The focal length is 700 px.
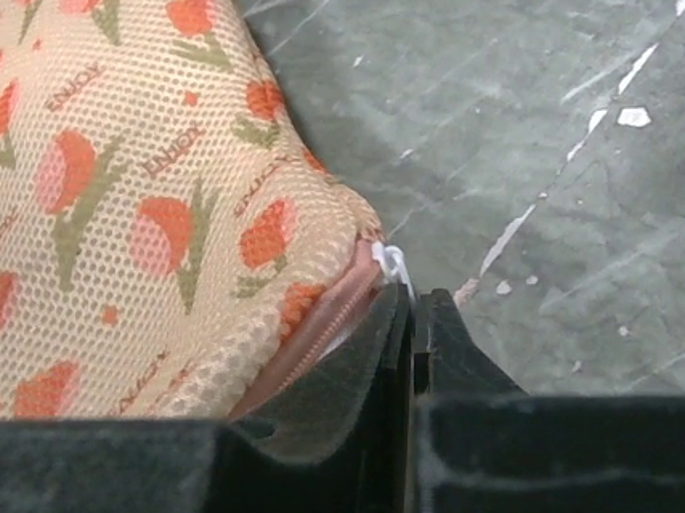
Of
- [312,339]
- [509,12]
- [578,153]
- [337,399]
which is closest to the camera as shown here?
[337,399]

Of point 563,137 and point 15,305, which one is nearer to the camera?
point 563,137

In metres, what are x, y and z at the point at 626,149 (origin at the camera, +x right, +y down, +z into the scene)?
(0.078, -0.029, 0.182)

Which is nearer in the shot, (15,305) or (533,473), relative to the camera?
(533,473)

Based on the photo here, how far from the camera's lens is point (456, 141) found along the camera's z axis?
0.706 ft

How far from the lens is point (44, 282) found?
0.231 m

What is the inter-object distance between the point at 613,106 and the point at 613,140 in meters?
0.011

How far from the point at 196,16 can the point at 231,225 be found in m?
0.086

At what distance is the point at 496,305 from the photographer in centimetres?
19.2

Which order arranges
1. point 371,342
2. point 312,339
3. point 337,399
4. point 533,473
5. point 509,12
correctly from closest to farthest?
1. point 533,473
2. point 337,399
3. point 371,342
4. point 312,339
5. point 509,12

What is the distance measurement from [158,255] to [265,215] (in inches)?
1.57

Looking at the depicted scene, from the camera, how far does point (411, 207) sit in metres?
0.218

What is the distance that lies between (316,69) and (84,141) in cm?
8.3

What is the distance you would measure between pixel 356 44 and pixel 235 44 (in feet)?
0.149

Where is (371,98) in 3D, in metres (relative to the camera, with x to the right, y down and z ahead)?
(0.010, -0.055, 0.241)

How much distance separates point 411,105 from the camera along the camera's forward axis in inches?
9.04

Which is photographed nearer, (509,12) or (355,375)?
(355,375)

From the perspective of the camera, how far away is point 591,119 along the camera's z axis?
0.625 feet

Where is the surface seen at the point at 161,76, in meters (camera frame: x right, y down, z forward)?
(-0.058, -0.058, 0.232)

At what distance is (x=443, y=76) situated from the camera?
0.225m

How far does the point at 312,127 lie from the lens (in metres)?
0.253

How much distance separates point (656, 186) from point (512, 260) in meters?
0.044

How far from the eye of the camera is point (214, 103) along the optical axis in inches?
8.69
